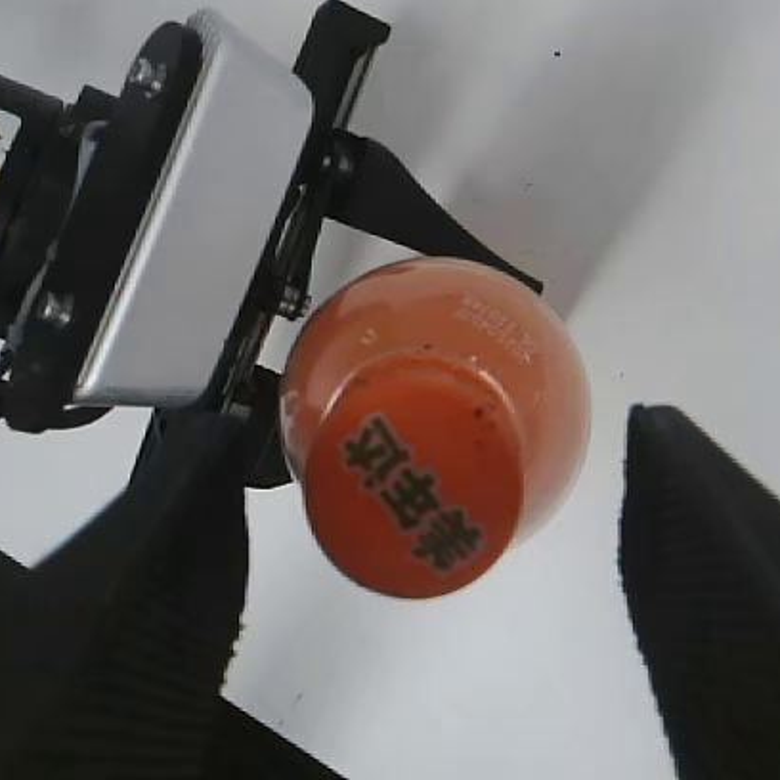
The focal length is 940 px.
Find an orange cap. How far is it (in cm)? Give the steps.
Pixel: (413, 465)
Opposite edges: (387, 594), (444, 362)
Apparent size = √((444 - 387)² + (594 - 362)²) = 239 px
True size ≈ 3.2 cm
Depth = focal length · true size / apparent size = 940 · 3.2 / 239 = 12.6 cm
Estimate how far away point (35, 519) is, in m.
0.379
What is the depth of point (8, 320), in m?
0.221
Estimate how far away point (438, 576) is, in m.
0.127
